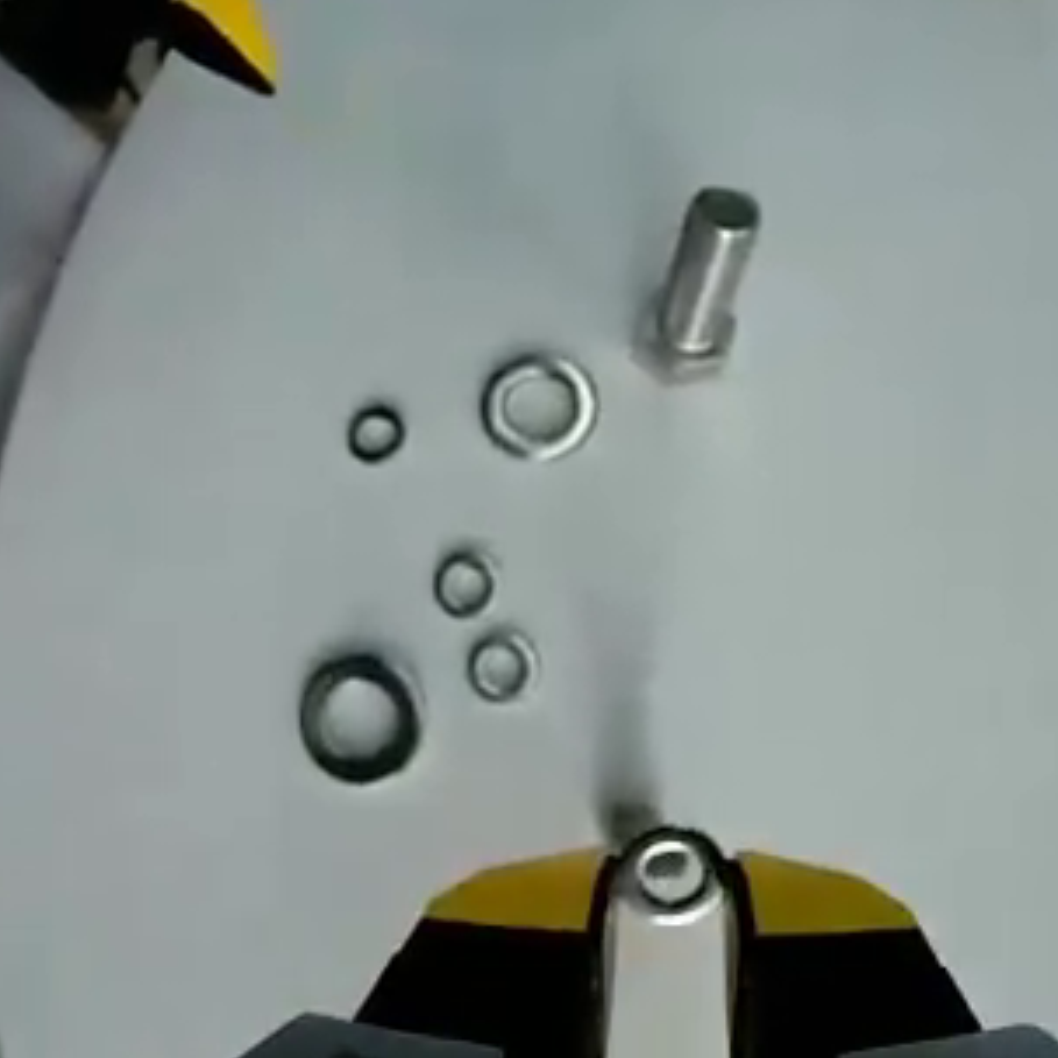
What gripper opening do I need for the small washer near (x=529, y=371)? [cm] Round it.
3 cm
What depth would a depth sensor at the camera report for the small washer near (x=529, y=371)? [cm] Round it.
22 cm
